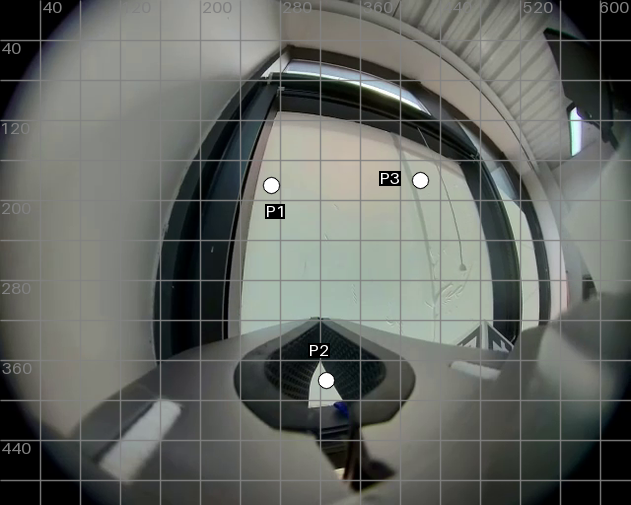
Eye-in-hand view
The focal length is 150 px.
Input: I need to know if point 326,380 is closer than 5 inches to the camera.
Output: No.
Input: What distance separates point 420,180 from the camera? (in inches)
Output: 14.8 inches.
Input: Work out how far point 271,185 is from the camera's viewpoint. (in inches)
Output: 11.4 inches.
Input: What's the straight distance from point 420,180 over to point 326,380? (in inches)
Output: 22.0 inches.
